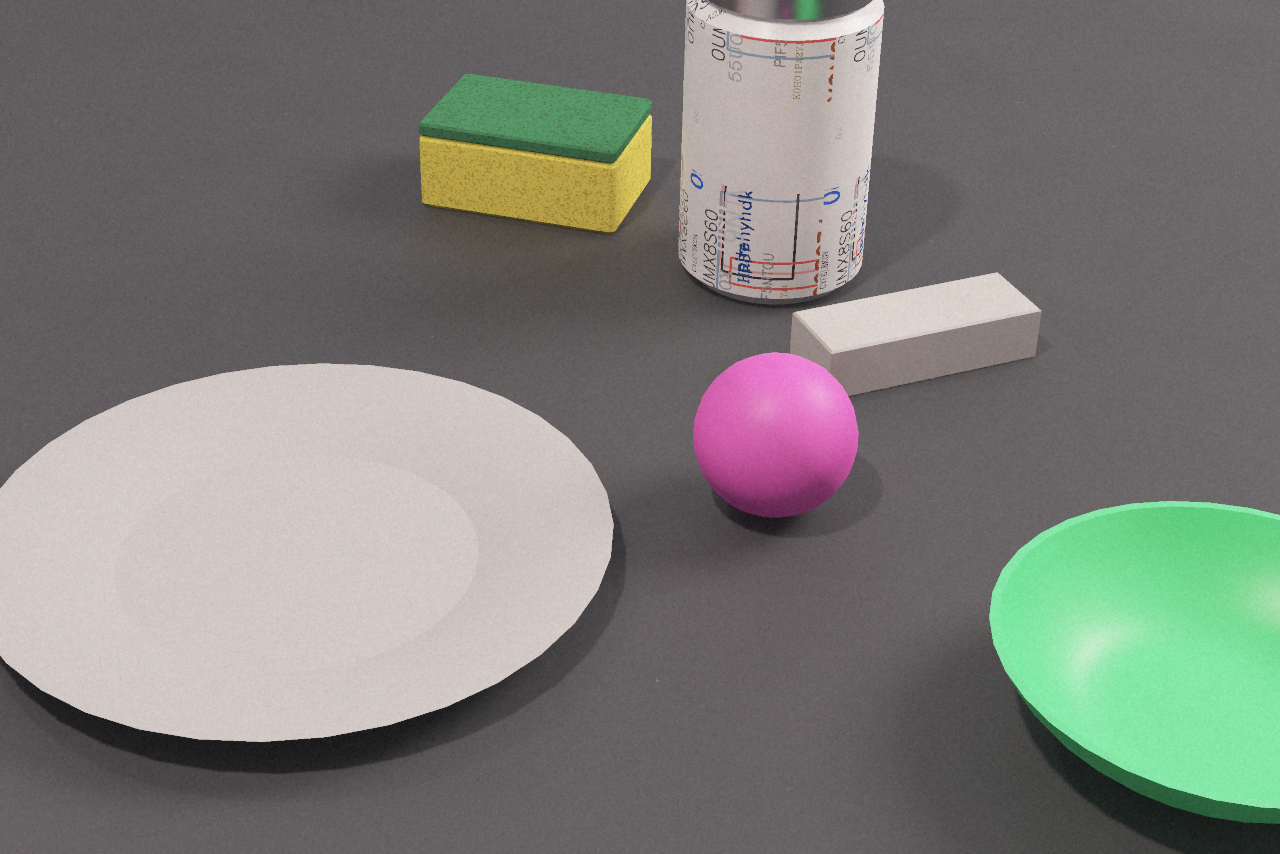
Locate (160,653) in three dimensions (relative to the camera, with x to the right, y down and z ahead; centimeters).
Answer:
(-14.9, 7.1, 64.2)

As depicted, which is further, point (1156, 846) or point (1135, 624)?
point (1135, 624)

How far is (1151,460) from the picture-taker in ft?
2.47

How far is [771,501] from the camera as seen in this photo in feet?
2.28

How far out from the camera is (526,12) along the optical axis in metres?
1.11

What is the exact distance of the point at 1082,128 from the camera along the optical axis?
99.6 cm

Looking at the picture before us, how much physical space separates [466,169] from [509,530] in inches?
9.85

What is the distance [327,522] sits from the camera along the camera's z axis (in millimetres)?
705

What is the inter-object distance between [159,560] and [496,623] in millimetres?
121

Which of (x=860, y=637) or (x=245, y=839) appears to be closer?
(x=245, y=839)

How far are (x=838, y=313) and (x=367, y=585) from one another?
0.741ft

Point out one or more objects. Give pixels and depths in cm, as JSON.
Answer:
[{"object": "plate", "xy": [295, 552], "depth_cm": 69.1}, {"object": "block", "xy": [918, 333], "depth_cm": 78.4}]

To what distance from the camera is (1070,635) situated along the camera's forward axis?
25.61 inches

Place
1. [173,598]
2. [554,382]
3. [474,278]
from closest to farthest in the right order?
[173,598] → [554,382] → [474,278]

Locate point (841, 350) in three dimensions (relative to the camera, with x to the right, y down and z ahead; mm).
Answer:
(76, -29, 773)

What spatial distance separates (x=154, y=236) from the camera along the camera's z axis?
886 mm

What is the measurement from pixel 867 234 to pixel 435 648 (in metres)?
0.34

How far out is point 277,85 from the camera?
1021 millimetres
